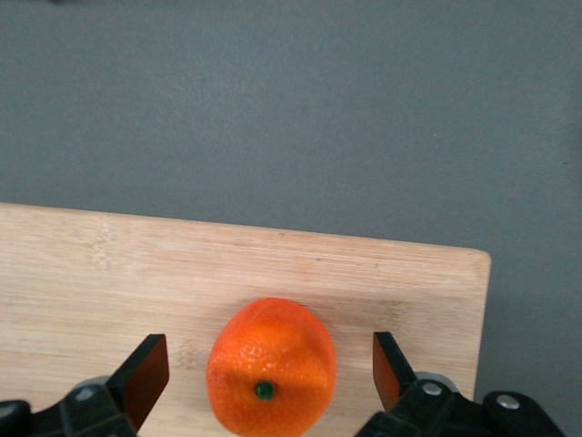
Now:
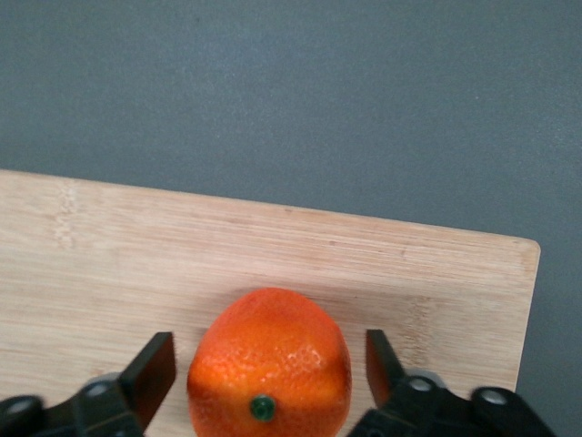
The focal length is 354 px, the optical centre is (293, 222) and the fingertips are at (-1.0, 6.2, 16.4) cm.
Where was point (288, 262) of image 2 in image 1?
[283, 276]
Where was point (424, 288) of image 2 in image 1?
[396, 294]
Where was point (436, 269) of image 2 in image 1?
[404, 278]
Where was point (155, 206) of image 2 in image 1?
[174, 234]
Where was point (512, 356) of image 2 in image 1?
[471, 348]
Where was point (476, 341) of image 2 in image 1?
[441, 337]
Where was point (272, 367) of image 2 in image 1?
[270, 359]
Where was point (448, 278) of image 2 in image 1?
[415, 285]
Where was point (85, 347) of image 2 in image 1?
[119, 351]
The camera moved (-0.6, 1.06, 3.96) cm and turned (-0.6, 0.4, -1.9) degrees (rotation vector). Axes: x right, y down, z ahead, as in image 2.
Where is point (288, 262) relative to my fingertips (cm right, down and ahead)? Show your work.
Match in image 1: (283, 276)
Lens distortion: small
Corrected for the turn = (283, 276) rotated by (0.6, -0.4, 1.9) degrees = (279, 272)
Shift in y = 272 - 262 = 10 px
Pixels from centre = 272 - 222 = 50 px
Depth = (focal length · move down - pixels from centre · move ahead) / shift = (354 · 1.06 - 50 · 3.96) / 10 = (375.24 - 198) / 10 = 177.24 / 10 = 17.7 cm
Right of the camera = (x - centre x) · depth / focal length = (288 - 293) · 17.7 / 354 = -0.2 cm
Down from the camera = (y - centre y) · depth / focal length = (262 - 222) · 17.7 / 354 = 2.0 cm
From the fingertips = (right, down, depth) - fingertips = (-0.2, 2.0, 17.7) - (-1.0, 6.2, 16.4) = (0.8, -4.2, 1.3) cm
Between the fingers? no
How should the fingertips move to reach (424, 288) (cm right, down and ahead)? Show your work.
Match in image 1: (396, 294)
Lens distortion: small
Corrected for the turn = (396, 294) rotated by (0.6, -0.4, 1.9) degrees = (391, 293)
Shift in x = 391 - 424 = -33 px
Pixels from centre = 391 - 293 = 98 px
Depth = (focal length · move right - pixels from centre · move ahead) / shift = (354 · (-0.6) - 98 · 3.96) / (-33) = (-212.4 - 388.08) / (-33) = -600.48 / (-33) = 18.2 cm
Right of the camera = (x - centre x) · depth / focal length = (424 - 293) · 18.2 / 354 = 6.7 cm
Down from the camera = (y - centre y) · depth / focal length = (288 - 222) · 18.2 / 354 = 3.4 cm
From the fingertips = (right, down, depth) - fingertips = (6.7, 3.4, 18.2) - (-1.0, 6.2, 16.4) = (7.7, -2.8, 1.8) cm
Between the fingers? no
